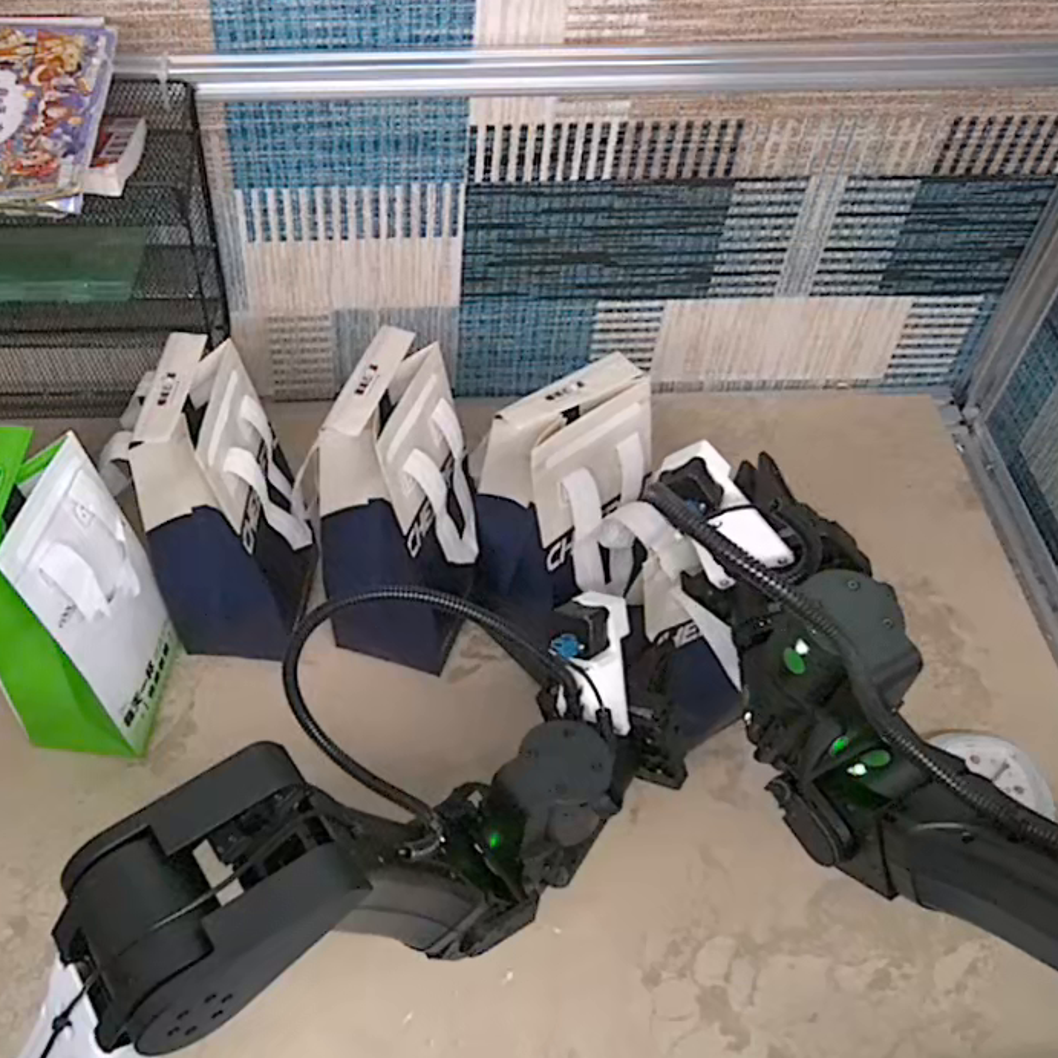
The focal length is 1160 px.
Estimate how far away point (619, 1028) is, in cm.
84.0
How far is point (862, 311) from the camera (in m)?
1.198
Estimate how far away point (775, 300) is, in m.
1.192
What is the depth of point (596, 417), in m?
0.843
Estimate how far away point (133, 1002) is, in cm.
51.1
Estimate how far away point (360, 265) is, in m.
1.141
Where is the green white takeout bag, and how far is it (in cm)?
(52, 582), 80.8 cm
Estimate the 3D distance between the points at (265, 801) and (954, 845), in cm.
34.0
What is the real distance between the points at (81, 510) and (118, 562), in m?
0.065
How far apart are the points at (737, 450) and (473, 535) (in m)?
0.394
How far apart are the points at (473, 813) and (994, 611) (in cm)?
60.6
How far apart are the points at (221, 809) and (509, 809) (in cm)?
21.2
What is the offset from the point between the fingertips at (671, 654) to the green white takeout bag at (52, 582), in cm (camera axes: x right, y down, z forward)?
-44.6, -5.7, -6.1
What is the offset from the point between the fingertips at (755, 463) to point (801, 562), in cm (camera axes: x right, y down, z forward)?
0.2, 6.5, -8.2
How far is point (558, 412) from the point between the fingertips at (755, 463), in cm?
14.1
